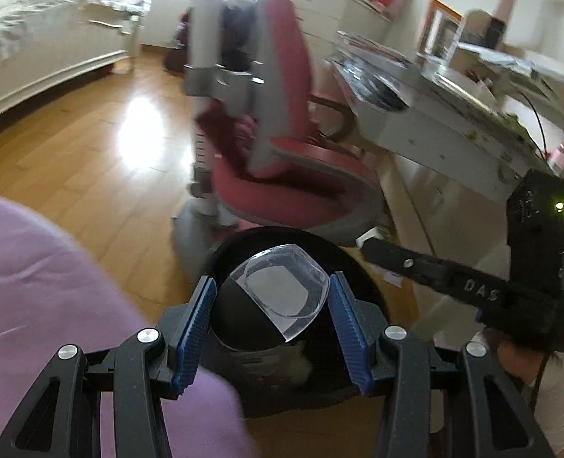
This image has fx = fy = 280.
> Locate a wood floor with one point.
x=137, y=131
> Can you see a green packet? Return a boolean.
false
